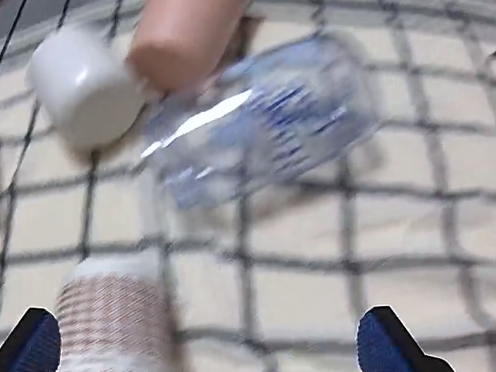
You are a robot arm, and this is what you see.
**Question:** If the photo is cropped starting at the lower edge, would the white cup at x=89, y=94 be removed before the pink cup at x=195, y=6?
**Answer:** yes

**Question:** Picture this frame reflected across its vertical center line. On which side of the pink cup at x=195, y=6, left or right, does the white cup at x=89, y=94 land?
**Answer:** right

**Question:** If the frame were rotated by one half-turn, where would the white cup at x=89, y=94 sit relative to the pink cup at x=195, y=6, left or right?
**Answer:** right

